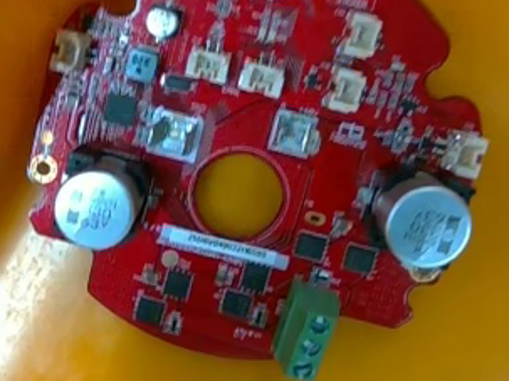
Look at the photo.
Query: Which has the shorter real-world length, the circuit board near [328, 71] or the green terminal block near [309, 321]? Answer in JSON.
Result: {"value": "green terminal block"}
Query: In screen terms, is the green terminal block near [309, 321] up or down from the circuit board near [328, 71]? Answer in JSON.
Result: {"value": "down"}
